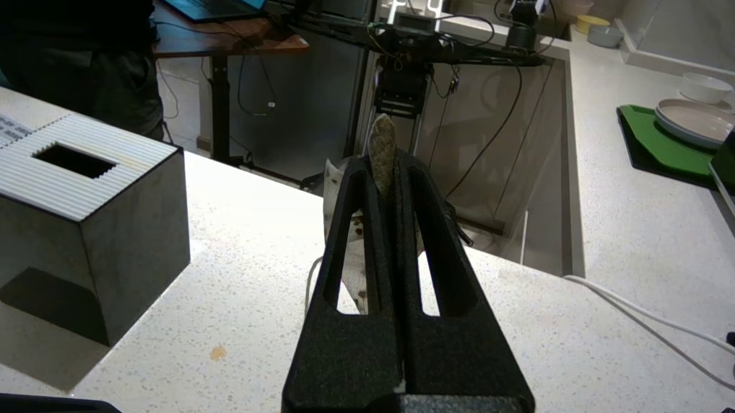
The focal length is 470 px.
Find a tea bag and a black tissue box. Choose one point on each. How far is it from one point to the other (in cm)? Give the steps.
Tea bag: at (380, 145), depth ≈ 11.7 cm
Black tissue box: at (72, 212), depth ≈ 36.1 cm
Offset across the image ≈ 22.3 cm
Depth offset = 36.1 − 11.7 = 24.4 cm
Distance = √(offset across the image² + depth offset²) = √(22.3² + 24.4²) = 33.1 cm
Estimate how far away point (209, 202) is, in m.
0.624
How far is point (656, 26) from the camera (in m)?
1.344
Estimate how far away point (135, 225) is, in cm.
41.8
